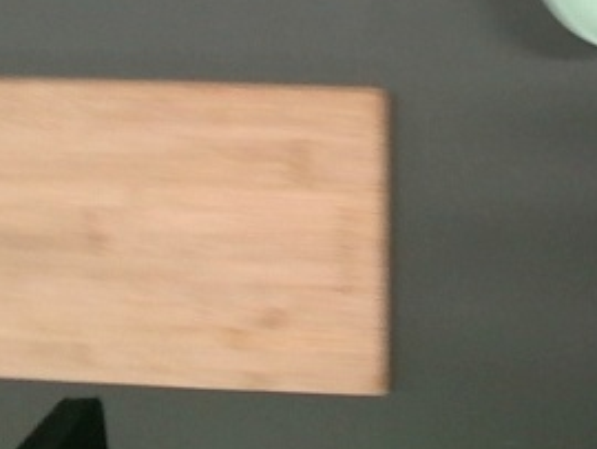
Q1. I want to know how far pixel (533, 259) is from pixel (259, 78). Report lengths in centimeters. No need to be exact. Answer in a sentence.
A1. It comes to 24 cm.

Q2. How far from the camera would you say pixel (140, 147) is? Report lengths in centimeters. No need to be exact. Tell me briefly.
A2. Looks like 62 cm.

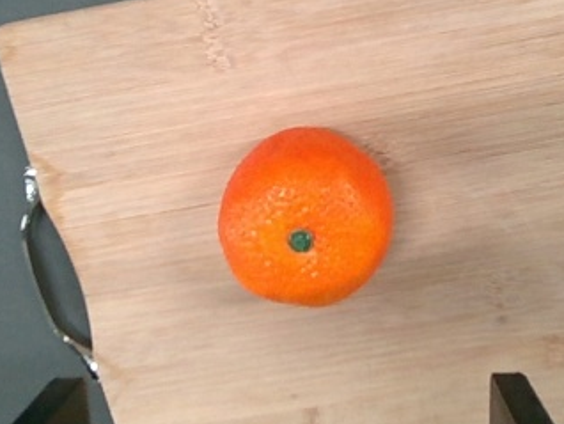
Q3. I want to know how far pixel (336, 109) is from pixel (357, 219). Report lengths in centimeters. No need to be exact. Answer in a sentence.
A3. It comes to 6 cm.

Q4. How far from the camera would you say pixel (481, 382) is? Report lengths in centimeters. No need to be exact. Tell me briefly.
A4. Looks like 34 cm.

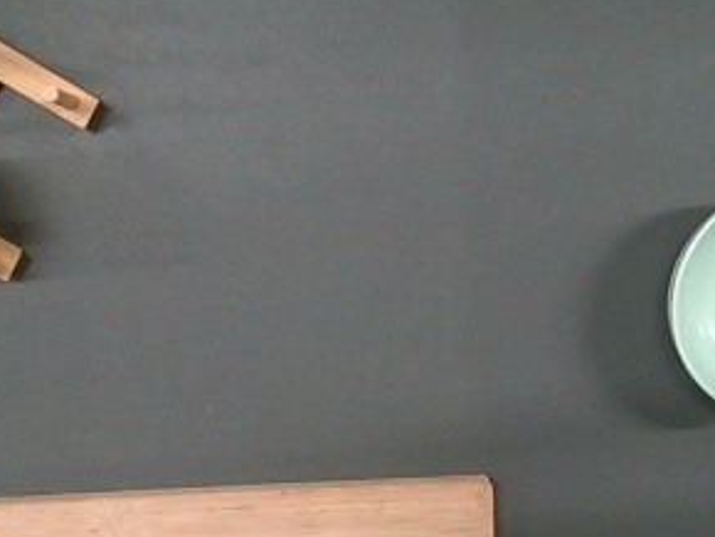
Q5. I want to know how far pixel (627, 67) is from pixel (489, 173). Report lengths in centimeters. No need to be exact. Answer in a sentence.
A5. It comes to 10 cm.

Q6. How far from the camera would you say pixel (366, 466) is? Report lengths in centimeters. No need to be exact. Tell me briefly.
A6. Looks like 59 cm.

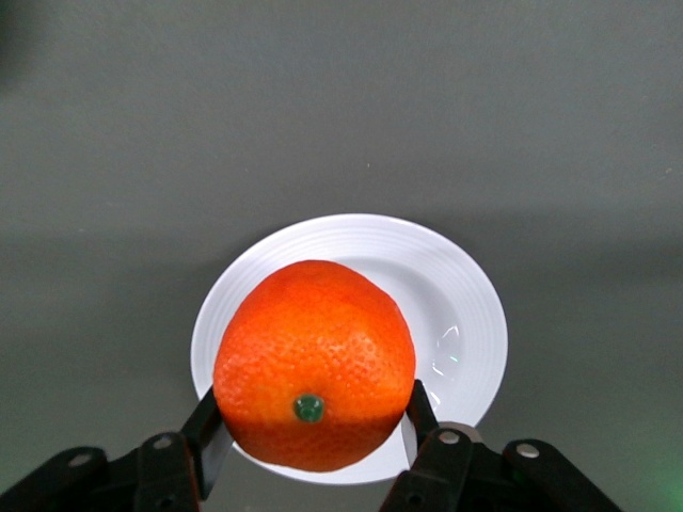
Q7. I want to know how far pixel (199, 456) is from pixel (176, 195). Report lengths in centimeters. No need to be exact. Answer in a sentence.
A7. It comes to 20 cm.

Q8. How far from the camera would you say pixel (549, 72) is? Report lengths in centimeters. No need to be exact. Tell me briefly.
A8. Looks like 27 cm.

